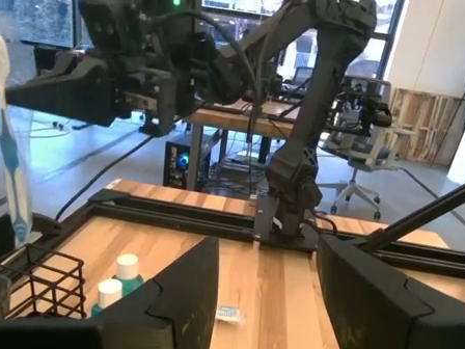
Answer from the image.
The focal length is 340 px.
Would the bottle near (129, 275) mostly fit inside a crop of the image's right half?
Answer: no
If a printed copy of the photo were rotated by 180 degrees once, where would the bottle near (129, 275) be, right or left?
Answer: right
